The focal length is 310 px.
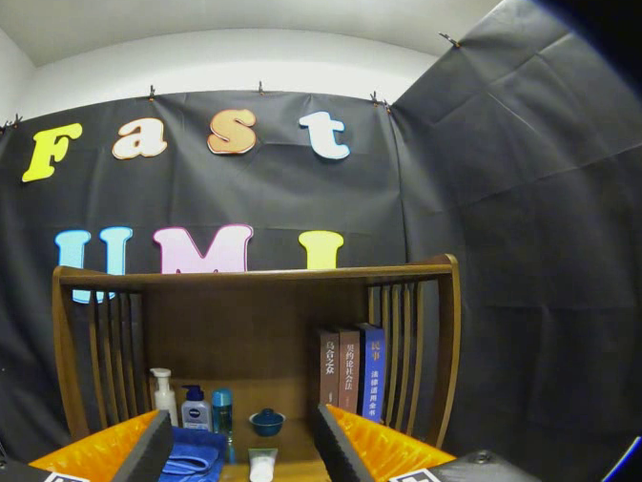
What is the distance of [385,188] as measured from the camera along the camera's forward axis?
1280 millimetres

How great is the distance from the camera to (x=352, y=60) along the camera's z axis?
165.0 cm

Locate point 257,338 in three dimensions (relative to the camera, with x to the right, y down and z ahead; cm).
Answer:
(-13.9, 25.1, 66.3)

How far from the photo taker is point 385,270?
39.7 centimetres

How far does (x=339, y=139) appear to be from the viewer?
1326 mm

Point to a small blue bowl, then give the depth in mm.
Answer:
(266, 421), 519 mm

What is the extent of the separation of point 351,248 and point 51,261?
1.119 meters

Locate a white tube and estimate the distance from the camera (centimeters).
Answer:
(261, 467), 37.4 centimeters

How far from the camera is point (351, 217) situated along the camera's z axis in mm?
1183

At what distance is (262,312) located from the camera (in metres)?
0.679

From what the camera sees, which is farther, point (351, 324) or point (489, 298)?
point (489, 298)

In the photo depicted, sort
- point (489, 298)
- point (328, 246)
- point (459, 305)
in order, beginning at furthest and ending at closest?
point (328, 246), point (489, 298), point (459, 305)

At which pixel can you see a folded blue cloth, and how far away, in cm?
(193, 465), 31.5 cm

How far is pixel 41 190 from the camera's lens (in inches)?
34.35

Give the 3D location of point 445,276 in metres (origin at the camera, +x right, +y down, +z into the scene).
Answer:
(0.185, 0.052, 0.432)

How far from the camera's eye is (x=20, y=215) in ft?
2.670

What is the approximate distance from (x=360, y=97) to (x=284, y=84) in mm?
397

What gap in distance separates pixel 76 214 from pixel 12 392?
91.5 cm

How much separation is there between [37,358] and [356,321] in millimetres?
1155

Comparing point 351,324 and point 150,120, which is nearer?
point 351,324
